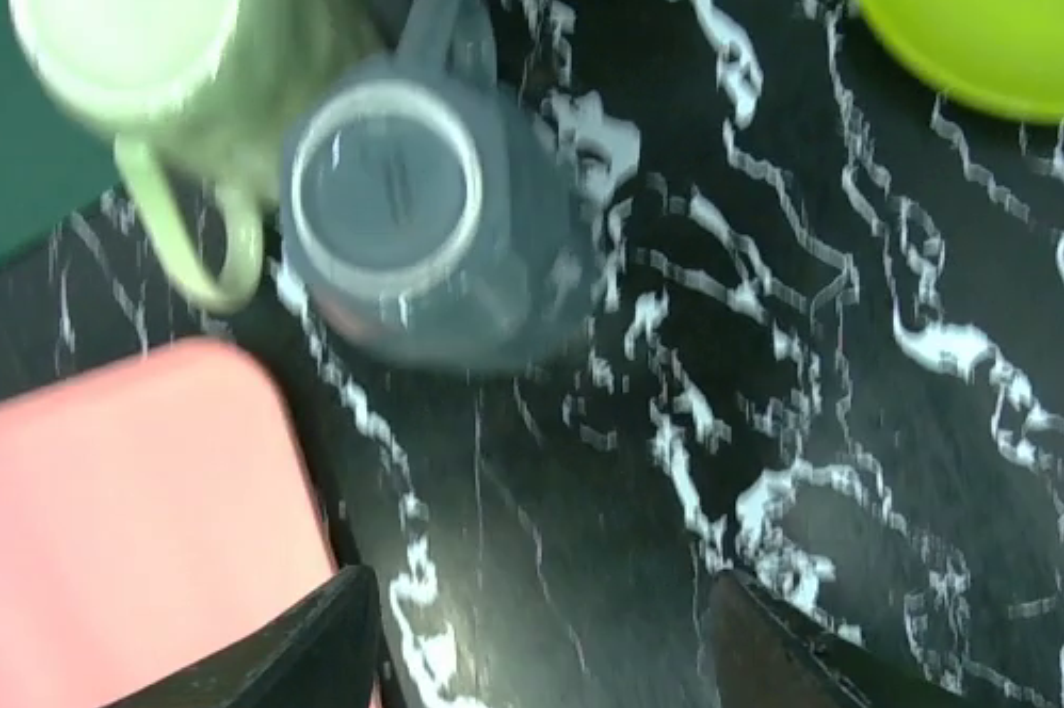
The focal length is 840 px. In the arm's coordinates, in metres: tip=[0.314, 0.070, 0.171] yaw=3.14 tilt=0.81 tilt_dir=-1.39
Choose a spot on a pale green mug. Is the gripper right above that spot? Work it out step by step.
Pale green mug: pixel (129, 35)
Where the gripper would land: (634, 499)
Gap right in the image ≈ -0.126 m
Gap up in the image ≈ 0.136 m
Image right, in the arm's axes = (cos(yaw), sin(yaw)) = (cos(3.14), sin(3.14)) = (-1.000, 0.002)
Image up, in the arm's axes = (-sin(yaw), cos(yaw)) = (-0.002, -1.000)
Move = gap right * image right + gap up * image up = -0.126 * (-1.000, 0.002) + 0.136 * (-0.002, -1.000) = (0.126, -0.136) m
Goal = tip + move = (0.314, 0.070) + (0.126, -0.136) = (0.440, -0.066) m
Distance to move = sqrt(0.126^2 + (-0.136)^2) = 0.185 m
Lined up (within 0.02 m)? 0.185 >= 0.02, so no
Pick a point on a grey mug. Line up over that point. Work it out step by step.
Grey mug: pixel (438, 237)
Where the gripper would land: (634, 499)
Gap right in the image ≈ -0.033 m
Gap up in the image ≈ 0.073 m
Image right, in the arm's axes = (cos(yaw), sin(yaw)) = (cos(3.14), sin(3.14)) = (-1.000, 0.002)
Image up, in the arm's axes = (-sin(yaw), cos(yaw)) = (-0.002, -1.000)
Move = gap right * image right + gap up * image up = -0.033 * (-1.000, 0.002) + 0.073 * (-0.002, -1.000) = (0.033, -0.073) m
Goal = tip + move = (0.314, 0.070) + (0.033, -0.073) = (0.347, -0.003) m
Distance to move = sqrt(0.033^2 + (-0.073)^2) = 0.080 m
Lined up already (within 0.02 m)? 0.080 >= 0.02, so no
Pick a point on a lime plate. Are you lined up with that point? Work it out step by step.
Lime plate: pixel (1024, 35)
Where the gripper would land: (634, 499)
Gap right in the image ≈ 0.125 m
Gap up in the image ≈ 0.149 m
Image right, in the arm's axes = (cos(yaw), sin(yaw)) = (cos(3.14), sin(3.14)) = (-1.000, 0.002)
Image up, in the arm's axes = (-sin(yaw), cos(yaw)) = (-0.002, -1.000)
Move = gap right * image right + gap up * image up = 0.125 * (-1.000, 0.002) + 0.149 * (-0.002, -1.000) = (-0.125, -0.149) m
Goal = tip + move = (0.314, 0.070) + (-0.125, -0.149) = (0.189, -0.079) m
Distance to move = sqrt((-0.125)^2 + (-0.149)^2) = 0.194 m
Lined up (within 0.02 m)? 0.194 >= 0.02, so no
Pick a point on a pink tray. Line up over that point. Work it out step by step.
Pink tray: pixel (75, 536)
Where the gripper would land: (634, 499)
Gap right in the image ≈ -0.231 m
Gap up in the image ≈ -0.016 m
Image right, in the arm's axes = (cos(yaw), sin(yaw)) = (cos(3.14), sin(3.14)) = (-1.000, 0.002)
Image up, in the arm's axes = (-sin(yaw), cos(yaw)) = (-0.002, -1.000)
Move = gap right * image right + gap up * image up = -0.231 * (-1.000, 0.002) + (-0.016) * (-0.002, -1.000) = (0.231, 0.016) m
Goal = tip + move = (0.314, 0.070) + (0.231, 0.016) = (0.545, 0.086) m
Distance to move = sqrt(0.231^2 + 0.016^2) = 0.232 m
Lined up already (within 0.02 m)? 0.232 >= 0.02, so no
